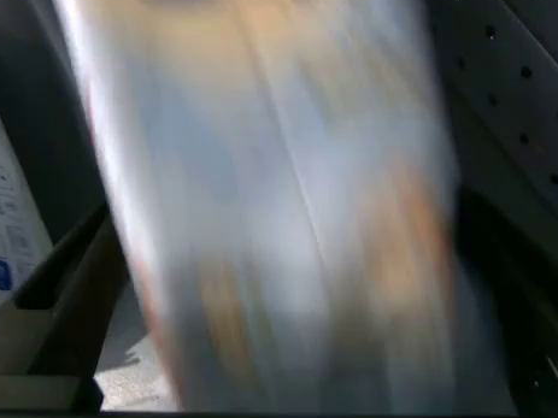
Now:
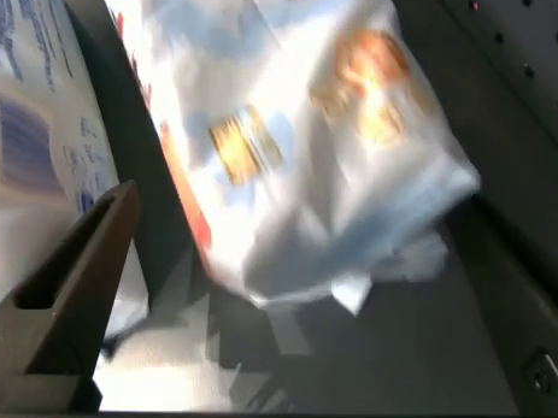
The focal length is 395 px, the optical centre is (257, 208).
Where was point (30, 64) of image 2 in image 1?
out of view
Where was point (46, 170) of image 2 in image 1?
out of view
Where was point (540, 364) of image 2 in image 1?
on the gripper
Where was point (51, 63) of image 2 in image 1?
out of view
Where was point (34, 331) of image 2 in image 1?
on the gripper
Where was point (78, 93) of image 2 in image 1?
out of view
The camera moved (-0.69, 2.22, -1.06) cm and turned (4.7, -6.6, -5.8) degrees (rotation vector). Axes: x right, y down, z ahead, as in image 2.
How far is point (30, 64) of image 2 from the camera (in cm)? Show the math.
In image 1: out of view, so can't triangulate
Depth ≈ 12.8 cm
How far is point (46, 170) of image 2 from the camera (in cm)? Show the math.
In image 1: out of view, so can't triangulate
Depth ≈ 11.6 cm
